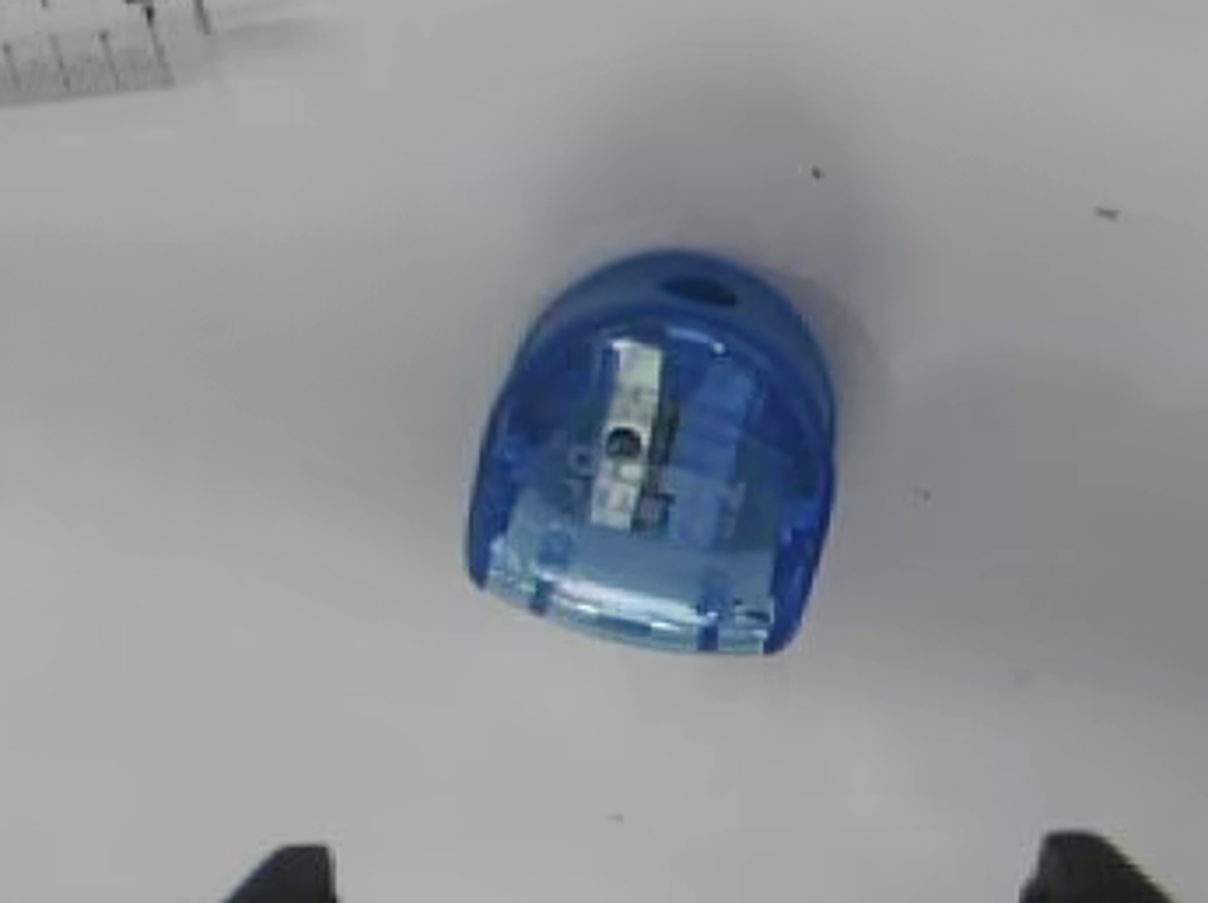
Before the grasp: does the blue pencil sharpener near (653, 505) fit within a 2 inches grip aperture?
Yes
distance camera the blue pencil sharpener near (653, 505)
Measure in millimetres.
Depth: 170 millimetres.
